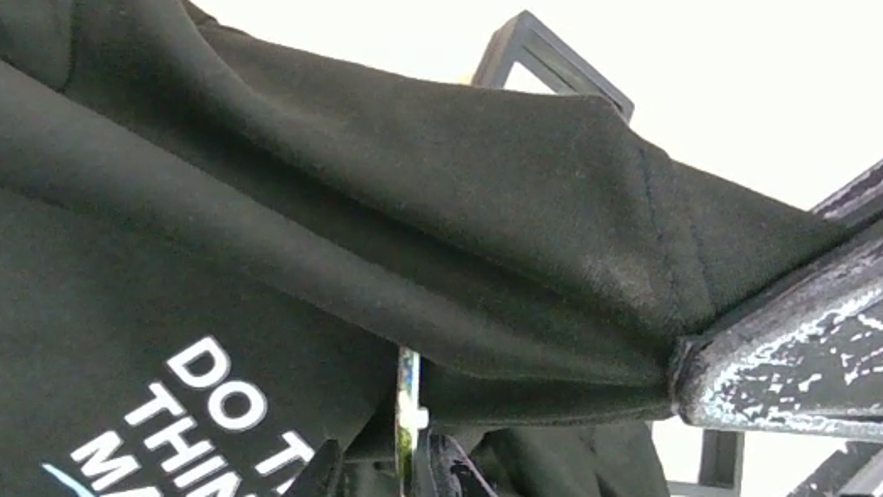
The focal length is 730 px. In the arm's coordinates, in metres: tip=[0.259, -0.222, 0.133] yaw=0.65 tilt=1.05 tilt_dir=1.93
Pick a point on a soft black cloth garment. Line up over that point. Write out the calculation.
Soft black cloth garment: pixel (70, 230)
Where the gripper would land: (388, 453)
Gap right in the picture ≈ -0.059 m
Gap up in the picture ≈ 0.058 m
Picture right, in the arm's axes = (cos(yaw), sin(yaw)) = (cos(0.65), sin(0.65)) = (0.796, 0.605)
Picture up, in the arm's axes = (-sin(yaw), cos(yaw)) = (-0.605, 0.796)
Move = gap right × picture right + gap up × picture up = -0.059 × (0.796, 0.605) + 0.058 × (-0.605, 0.796) = (-0.082, 0.010) m
New position = tip + move = (0.259, -0.222) + (-0.082, 0.010) = (0.177, -0.212) m
Distance to move = √((-0.082)² + 0.010²) = 0.083 m
Lined up to begin with (within 0.02 m)? 0.083 ≥ 0.02, so no
